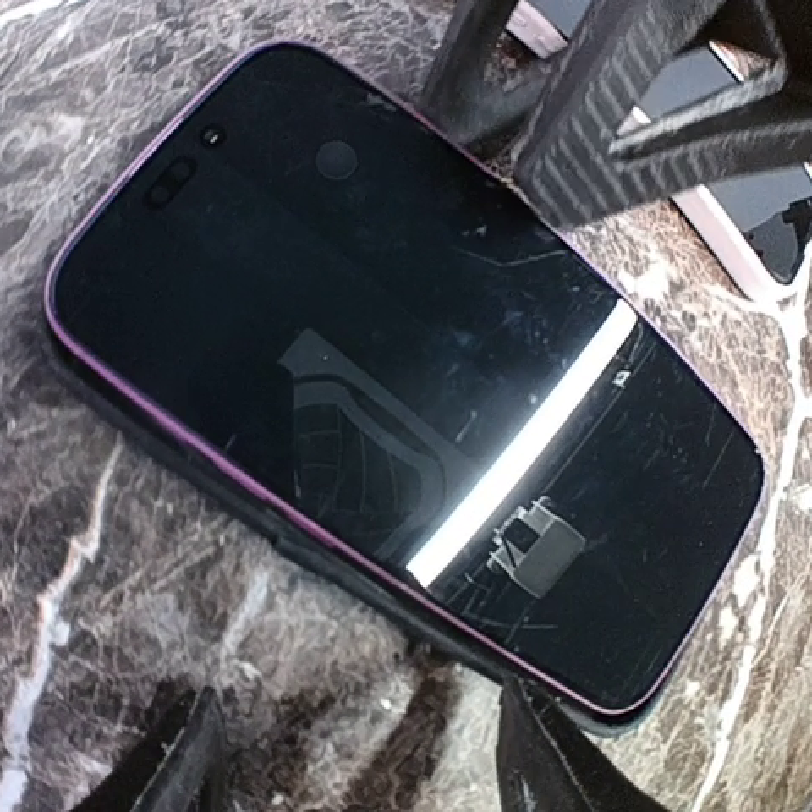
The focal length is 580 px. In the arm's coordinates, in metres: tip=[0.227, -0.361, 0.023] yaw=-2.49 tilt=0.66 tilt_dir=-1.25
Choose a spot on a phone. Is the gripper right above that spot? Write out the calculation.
Phone: pixel (322, 313)
Going straight down, the gripper lands at: (348, 700)
Offset right in the image ≈ -0.009 m
Offset up in the image ≈ 0.069 m
Image right, in the arm's axes = (cos(yaw), sin(yaw)) = (cos(-2.49), sin(-2.49)) = (-0.795, -0.606)
Image up, in the arm's axes = (-sin(yaw), cos(yaw)) = (0.606, -0.795)
Move = offset right × image right + offset up × image up = -0.009 × (-0.795, -0.606) + 0.069 × (0.606, -0.795) = (0.049, -0.049) m
Goal = tip + move = (0.227, -0.361) + (0.049, -0.049) = (0.276, -0.410) m
Distance to move = √(0.049² + (-0.049)²) = 0.069 m
Lined up (within 0.02 m)? 0.069 ≥ 0.02, so no
